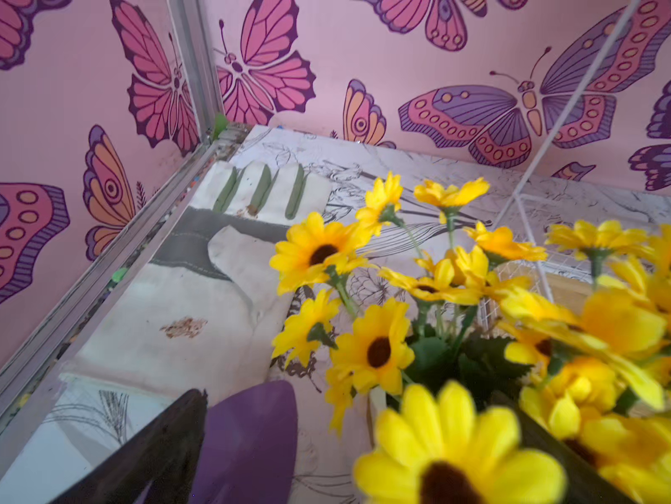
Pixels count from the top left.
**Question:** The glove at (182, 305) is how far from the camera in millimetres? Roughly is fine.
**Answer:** 231

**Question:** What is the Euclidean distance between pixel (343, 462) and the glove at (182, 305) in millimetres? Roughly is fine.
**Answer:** 160

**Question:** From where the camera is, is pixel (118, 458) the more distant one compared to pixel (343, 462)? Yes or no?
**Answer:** no

